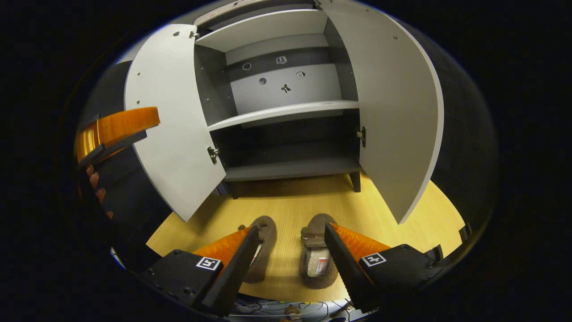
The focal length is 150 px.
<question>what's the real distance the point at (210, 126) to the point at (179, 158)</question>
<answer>17.7 centimeters.</answer>
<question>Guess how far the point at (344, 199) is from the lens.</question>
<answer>41.6 centimeters.</answer>
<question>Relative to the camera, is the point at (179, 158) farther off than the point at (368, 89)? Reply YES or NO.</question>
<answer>YES.</answer>
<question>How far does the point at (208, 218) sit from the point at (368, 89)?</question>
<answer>64.1 centimeters.</answer>
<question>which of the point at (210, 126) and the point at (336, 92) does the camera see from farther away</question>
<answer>The point at (336, 92).</answer>
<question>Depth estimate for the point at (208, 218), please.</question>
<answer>42.3 centimeters.</answer>
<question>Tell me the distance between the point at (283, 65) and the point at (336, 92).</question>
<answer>27.3 centimeters.</answer>
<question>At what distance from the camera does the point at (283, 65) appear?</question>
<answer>48.4 centimeters.</answer>
